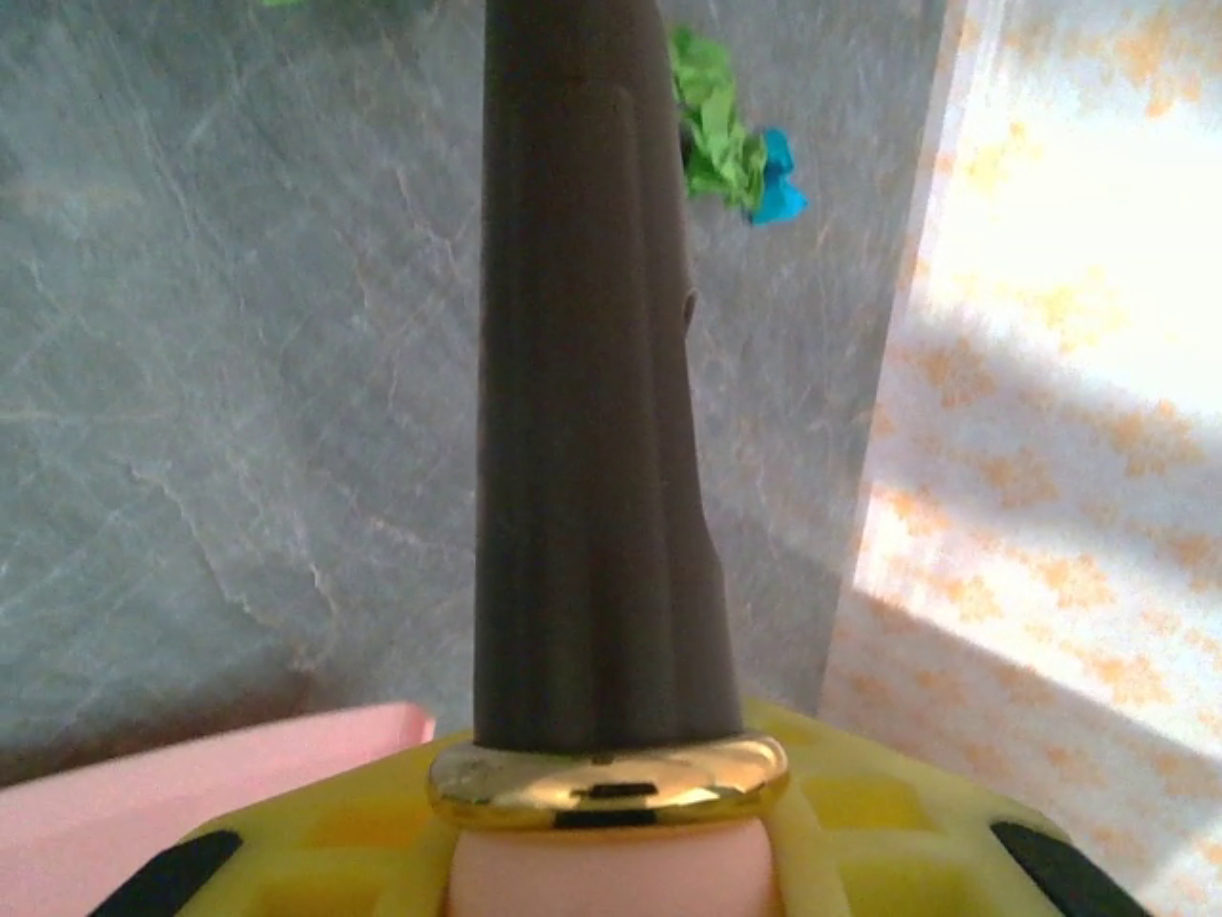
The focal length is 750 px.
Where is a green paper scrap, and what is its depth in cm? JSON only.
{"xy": [728, 161], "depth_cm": 24.2}
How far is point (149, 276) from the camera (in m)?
0.165
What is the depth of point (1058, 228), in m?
0.434
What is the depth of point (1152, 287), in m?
0.417
